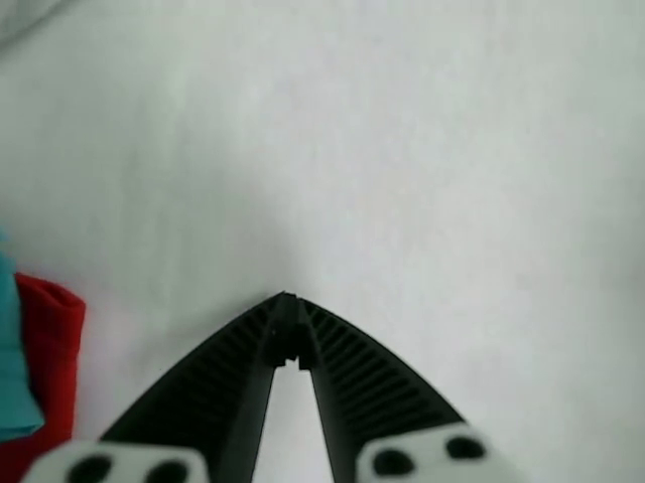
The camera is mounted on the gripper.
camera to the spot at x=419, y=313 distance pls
About 14.9 cm.

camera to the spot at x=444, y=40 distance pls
About 13.7 cm.

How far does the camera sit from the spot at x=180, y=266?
About 14.6 cm.

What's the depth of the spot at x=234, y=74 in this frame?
About 13.6 cm.

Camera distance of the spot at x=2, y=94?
About 13.8 cm.

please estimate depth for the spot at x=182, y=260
About 14.6 cm.

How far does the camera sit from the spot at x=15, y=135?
About 13.9 cm.

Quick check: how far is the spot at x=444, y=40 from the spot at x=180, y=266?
About 10.7 cm.

